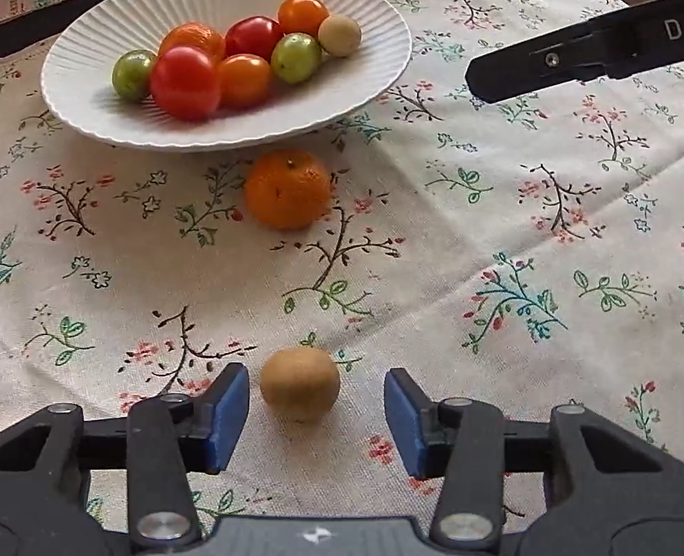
With the white ribbed plate at pixel column 366, row 91 as zero, what's the depth of the surface at column 152, row 35? No need to be exact.
=> Depth difference is 5 centimeters.
With the small brown fruit at pixel column 301, row 384 as zero, what's the depth of the lone mandarin at pixel column 288, row 189? No need to be exact.
=> Depth difference is 5 centimeters.
With the surface at column 467, row 387 as zero, what's the depth of the surface at column 596, row 170? No need to be exact.
=> Depth difference is 8 centimeters.
What's the range from the camera to the surface at column 364, row 512? No need to be exact.
=> Close to 16 centimeters.
What depth does the camera see the surface at column 162, row 174 at? No need to be exact.
=> 25 centimeters from the camera.
Find the distance between the surface at column 467, row 387 and the surface at column 596, row 170. No need to be exact.
=> They're about 16 centimeters apart.
